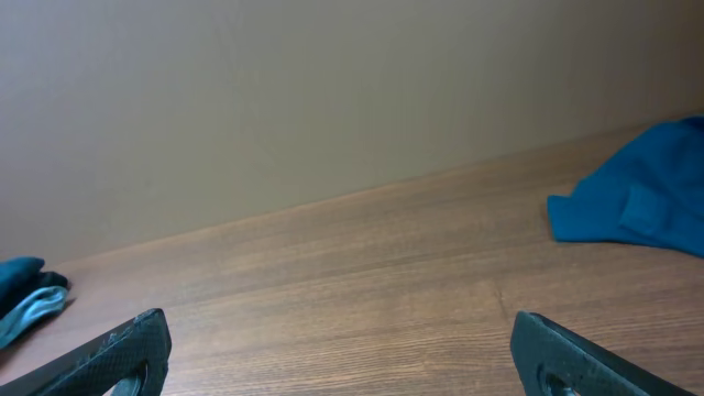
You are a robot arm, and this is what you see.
lateral gap from the gripper to the cloth near (634, 205) (centimeters; positive means right) = 29.4
fingers to the cloth near (634, 205) forward along the approach axis (centimeters) = 26.0
